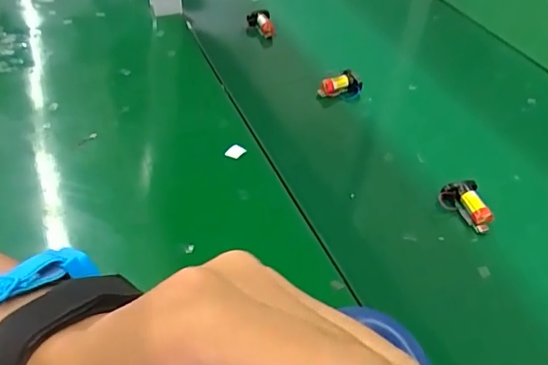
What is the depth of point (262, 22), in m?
0.707
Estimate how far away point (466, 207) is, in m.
0.447
